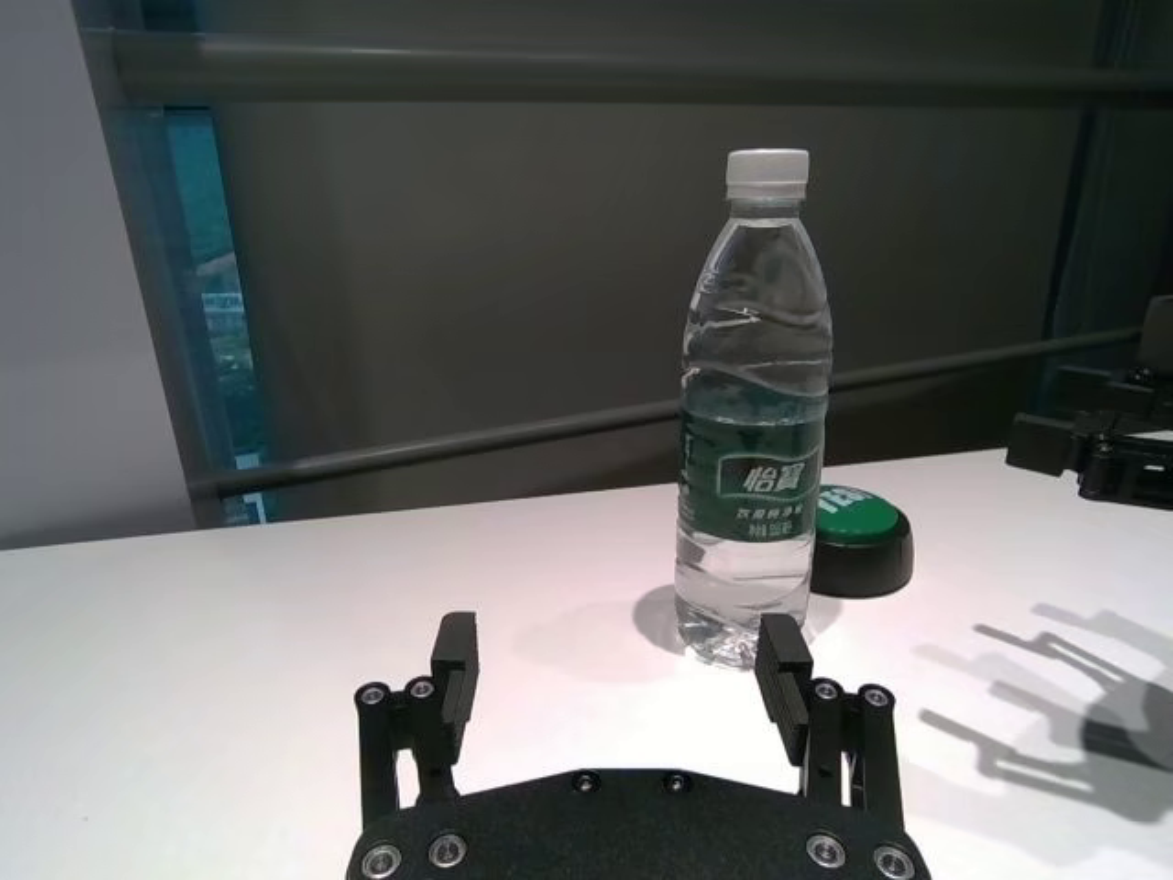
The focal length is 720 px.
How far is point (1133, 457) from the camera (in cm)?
22.2
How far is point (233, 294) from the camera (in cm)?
81.4
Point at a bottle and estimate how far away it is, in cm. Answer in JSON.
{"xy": [756, 380], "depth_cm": 28.6}
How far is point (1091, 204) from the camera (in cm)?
114.7
